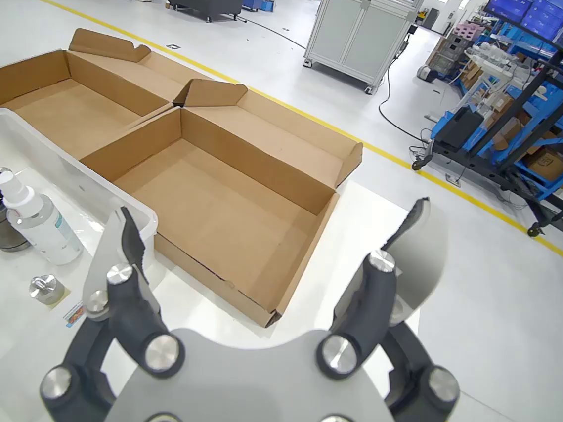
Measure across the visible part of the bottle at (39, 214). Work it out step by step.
Actual size ≈ 4.1 cm
Endpoints: (21, 233), (52, 202)
Apparent size = √((52 − 21)² + (233 − 202)²) = 44 px
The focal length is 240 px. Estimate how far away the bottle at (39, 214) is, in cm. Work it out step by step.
Depth = focal length × actual size / apparent size = 240 × 4.1 / 44 = 22.4 cm
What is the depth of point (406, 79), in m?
3.06
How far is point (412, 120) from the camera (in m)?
2.22
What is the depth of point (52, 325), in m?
0.24
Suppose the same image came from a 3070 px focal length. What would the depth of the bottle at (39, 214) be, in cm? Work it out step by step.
Depth = focal length × actual size / apparent size = 3070 × 4.1 / 44 = 286.1 cm
